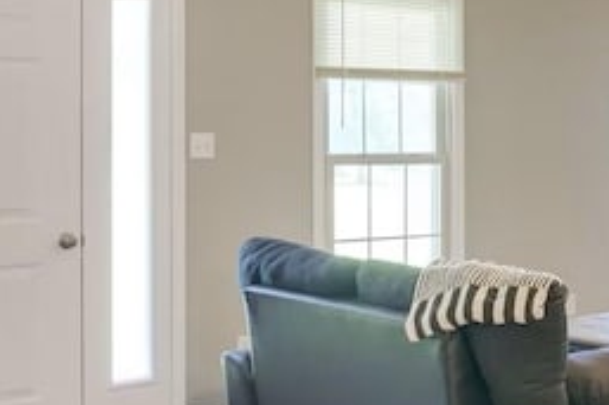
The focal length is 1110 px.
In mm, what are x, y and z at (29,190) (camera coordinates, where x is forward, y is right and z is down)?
(4493, -1048, -51)

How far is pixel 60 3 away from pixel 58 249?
0.97 m

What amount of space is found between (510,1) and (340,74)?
1.18 meters

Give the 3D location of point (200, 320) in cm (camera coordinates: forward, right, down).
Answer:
(490, -43, 50)

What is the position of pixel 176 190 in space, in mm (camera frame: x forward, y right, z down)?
(4788, -526, -53)

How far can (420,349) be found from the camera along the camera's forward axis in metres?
3.09

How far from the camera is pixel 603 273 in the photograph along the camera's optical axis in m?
6.24

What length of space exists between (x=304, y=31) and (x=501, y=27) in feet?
4.04

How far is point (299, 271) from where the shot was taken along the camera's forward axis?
3680 mm

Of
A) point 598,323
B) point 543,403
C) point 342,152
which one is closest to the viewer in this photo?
point 543,403

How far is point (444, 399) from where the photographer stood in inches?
120

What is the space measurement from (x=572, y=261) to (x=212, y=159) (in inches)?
90.8

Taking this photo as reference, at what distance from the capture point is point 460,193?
5.62 meters

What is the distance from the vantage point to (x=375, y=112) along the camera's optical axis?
5.38 m

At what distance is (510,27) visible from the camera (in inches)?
228

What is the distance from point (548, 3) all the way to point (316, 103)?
1618 mm

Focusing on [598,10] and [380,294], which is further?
[598,10]

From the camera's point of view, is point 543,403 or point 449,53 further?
point 449,53

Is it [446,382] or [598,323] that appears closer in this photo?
[446,382]

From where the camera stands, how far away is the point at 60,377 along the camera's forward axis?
4.60m

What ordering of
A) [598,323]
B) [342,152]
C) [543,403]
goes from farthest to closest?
[342,152] → [598,323] → [543,403]

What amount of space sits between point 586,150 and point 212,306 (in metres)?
2.44

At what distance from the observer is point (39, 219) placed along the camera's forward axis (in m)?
4.53
